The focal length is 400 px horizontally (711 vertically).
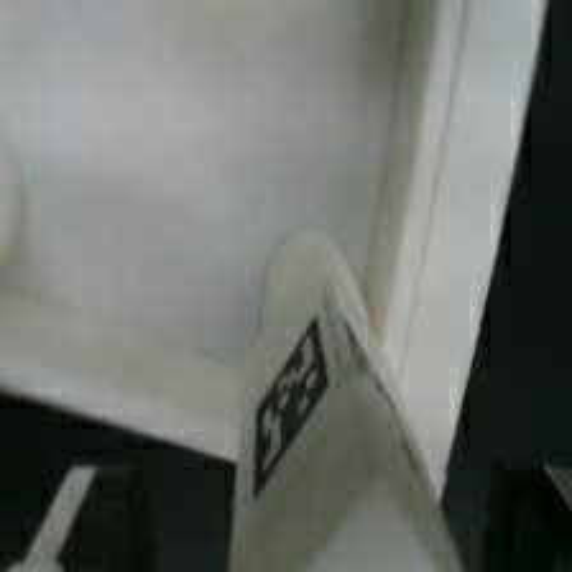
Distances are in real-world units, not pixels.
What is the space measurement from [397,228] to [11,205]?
0.126m

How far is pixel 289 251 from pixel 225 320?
0.028 m

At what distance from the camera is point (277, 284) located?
13.3cm

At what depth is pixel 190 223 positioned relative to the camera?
5.45 inches

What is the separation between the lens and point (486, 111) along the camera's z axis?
109 millimetres

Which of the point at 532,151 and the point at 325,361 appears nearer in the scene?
the point at 325,361

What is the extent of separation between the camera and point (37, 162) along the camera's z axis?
0.132 meters

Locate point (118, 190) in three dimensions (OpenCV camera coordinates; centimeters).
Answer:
(-5.7, -1.7, 13.5)

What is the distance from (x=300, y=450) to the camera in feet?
0.247

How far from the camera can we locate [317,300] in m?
0.094

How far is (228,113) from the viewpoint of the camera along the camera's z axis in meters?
0.132

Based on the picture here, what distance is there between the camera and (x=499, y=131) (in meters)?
0.110

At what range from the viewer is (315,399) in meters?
0.079

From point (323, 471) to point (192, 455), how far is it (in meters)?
0.100

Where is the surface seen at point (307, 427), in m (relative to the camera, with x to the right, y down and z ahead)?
(0.003, 0.016, 0.077)

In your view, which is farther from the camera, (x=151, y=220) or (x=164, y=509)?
(x=164, y=509)

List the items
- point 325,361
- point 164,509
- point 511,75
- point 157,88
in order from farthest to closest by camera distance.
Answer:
point 164,509 > point 157,88 > point 511,75 > point 325,361

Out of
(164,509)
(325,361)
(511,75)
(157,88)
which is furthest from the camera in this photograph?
(164,509)

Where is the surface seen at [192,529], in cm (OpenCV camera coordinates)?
(-3.9, 5.6, 16.2)

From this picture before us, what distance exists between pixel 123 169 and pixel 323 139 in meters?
0.066

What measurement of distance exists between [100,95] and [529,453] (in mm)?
176

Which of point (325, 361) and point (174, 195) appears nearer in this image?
point (325, 361)
